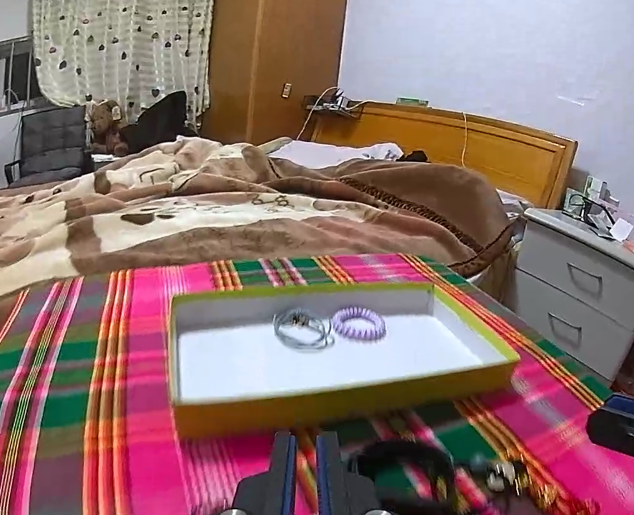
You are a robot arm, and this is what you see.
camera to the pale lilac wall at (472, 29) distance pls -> The depth is 144.1 cm.
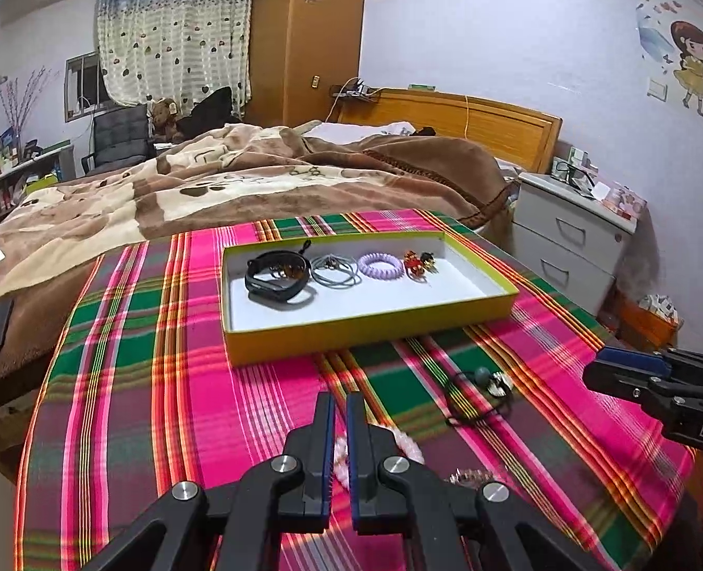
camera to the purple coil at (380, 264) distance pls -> The depth is 38.5 cm.
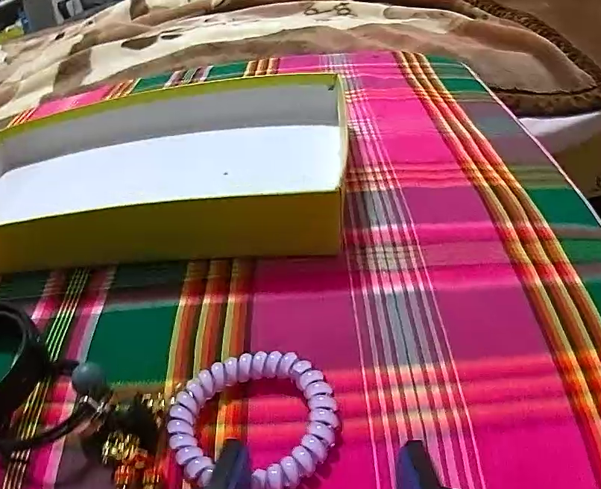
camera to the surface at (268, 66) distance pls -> The depth is 42.7 cm.
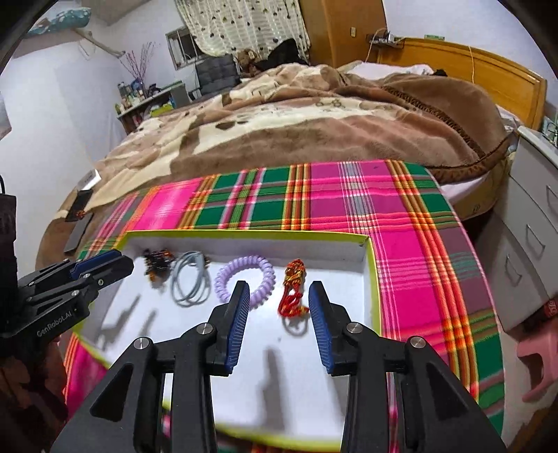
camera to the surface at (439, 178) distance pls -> The depth is 38.1 cm.
